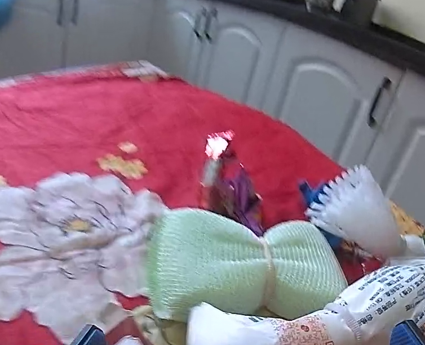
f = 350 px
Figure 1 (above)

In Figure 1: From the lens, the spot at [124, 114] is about 42.3 cm away.
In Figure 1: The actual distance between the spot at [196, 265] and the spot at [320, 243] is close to 9.2 cm.
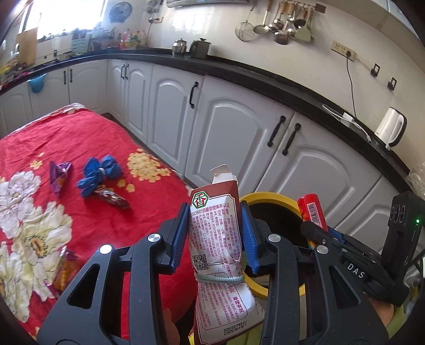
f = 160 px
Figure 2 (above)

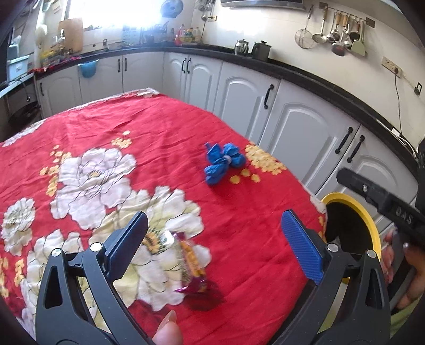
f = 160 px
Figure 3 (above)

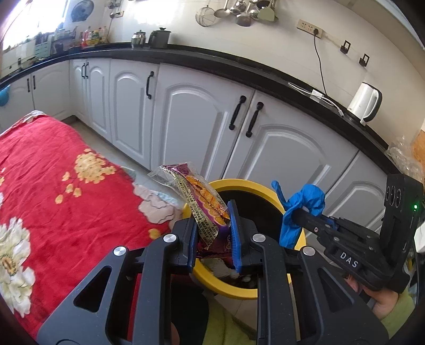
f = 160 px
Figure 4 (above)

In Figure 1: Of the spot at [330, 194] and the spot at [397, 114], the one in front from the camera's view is the spot at [330, 194].
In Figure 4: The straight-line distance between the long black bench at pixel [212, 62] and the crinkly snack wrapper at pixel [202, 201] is 47.6 cm.
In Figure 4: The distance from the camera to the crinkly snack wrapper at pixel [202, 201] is 10.8 cm.
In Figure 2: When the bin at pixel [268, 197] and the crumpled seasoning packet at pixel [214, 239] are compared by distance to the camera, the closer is the crumpled seasoning packet.
